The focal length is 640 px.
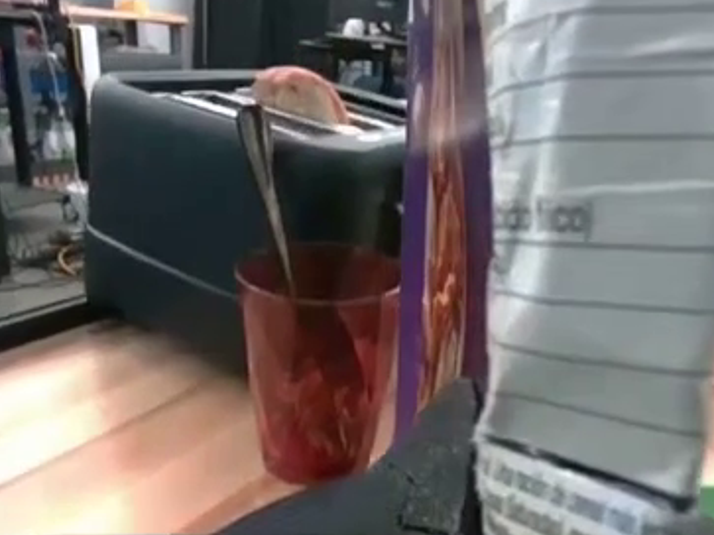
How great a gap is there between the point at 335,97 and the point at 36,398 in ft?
0.981

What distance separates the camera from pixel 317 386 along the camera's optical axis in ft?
1.048

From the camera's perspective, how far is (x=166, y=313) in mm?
451

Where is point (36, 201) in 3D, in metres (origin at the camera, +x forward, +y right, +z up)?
(3.476, -1.641, 0.336)

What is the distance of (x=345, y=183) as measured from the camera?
372 millimetres

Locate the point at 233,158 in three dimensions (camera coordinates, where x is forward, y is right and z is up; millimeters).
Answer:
(385, -71, 63)

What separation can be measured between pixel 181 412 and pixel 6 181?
3.542 meters

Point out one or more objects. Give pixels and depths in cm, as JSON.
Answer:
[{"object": "red cup", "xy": [319, 360], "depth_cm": 31.3}, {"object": "spoon", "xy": [260, 170], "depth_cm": 36.0}, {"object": "table", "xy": [181, 423], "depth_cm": 39.4}]

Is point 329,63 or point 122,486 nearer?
point 122,486

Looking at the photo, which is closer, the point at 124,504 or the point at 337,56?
the point at 124,504

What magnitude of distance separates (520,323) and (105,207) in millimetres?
436

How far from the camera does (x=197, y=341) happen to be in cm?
44.4

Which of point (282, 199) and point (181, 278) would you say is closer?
point (282, 199)

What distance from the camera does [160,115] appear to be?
1.341 ft

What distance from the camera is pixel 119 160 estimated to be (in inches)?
17.14

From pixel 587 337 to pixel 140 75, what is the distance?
1.584ft

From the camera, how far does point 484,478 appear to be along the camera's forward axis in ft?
0.215

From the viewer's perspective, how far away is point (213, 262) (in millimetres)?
413
